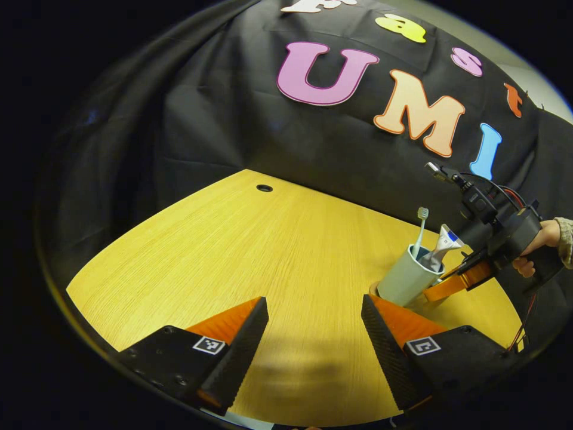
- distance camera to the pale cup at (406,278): 23.3 centimeters
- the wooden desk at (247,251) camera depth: 32.7 centimeters
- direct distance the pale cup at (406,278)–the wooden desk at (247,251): 26.9 centimeters
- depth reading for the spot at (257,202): 50.3 centimeters
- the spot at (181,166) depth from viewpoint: 62.9 centimeters
